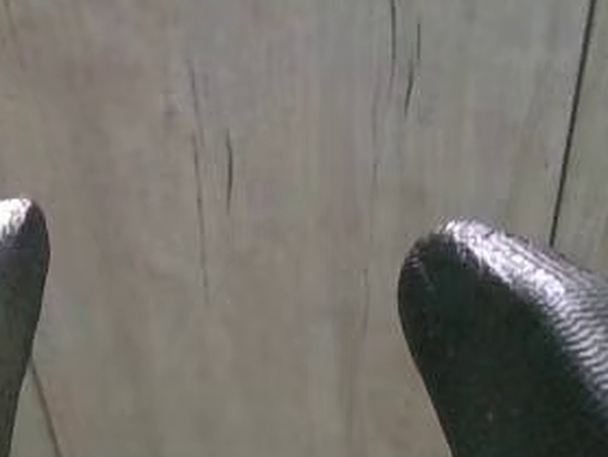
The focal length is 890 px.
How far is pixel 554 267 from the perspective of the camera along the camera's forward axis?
0.281ft

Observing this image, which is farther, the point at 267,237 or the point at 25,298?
the point at 267,237

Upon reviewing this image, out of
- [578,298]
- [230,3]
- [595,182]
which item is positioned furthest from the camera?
[595,182]

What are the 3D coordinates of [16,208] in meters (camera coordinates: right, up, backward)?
(-0.030, 0.002, -0.090)

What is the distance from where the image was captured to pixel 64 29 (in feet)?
1.651

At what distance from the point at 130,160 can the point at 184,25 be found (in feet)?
0.349

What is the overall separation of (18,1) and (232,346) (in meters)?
0.315

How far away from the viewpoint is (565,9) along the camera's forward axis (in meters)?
0.510

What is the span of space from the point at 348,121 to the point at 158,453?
0.378 m

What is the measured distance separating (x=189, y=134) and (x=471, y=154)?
0.577ft

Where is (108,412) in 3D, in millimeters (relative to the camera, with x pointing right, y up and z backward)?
(-164, -153, -737)

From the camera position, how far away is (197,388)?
28.32 inches

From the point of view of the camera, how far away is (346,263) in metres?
0.630

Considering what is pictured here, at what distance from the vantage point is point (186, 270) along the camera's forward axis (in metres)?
0.632

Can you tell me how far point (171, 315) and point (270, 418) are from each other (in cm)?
14.1

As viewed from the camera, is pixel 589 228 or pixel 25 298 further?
pixel 589 228

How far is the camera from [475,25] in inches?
20.23

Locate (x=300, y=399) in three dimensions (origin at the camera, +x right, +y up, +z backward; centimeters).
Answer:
(-0.5, -13.5, -72.9)

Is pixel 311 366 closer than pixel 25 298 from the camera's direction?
No

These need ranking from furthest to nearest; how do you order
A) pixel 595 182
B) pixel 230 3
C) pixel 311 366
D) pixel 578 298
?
1. pixel 311 366
2. pixel 595 182
3. pixel 230 3
4. pixel 578 298

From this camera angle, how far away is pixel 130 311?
65.8 cm

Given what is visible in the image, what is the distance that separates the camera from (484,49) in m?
0.524
